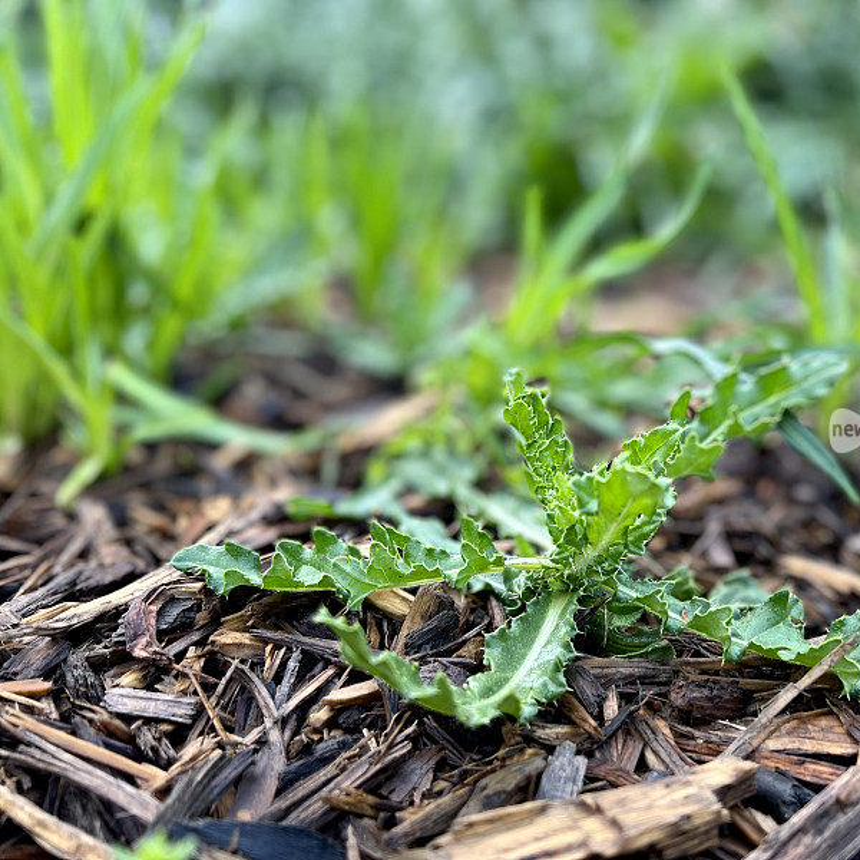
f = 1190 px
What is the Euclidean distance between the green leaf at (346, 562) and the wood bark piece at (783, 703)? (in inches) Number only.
3.5
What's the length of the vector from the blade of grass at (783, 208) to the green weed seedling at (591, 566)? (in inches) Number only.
4.8
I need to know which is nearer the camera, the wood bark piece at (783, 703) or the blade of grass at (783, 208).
wood bark piece
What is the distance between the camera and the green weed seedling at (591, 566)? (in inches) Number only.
9.3
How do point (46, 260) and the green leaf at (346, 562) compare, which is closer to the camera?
green leaf at (346, 562)
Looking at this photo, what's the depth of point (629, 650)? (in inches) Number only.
9.5
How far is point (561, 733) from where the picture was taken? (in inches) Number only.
8.8
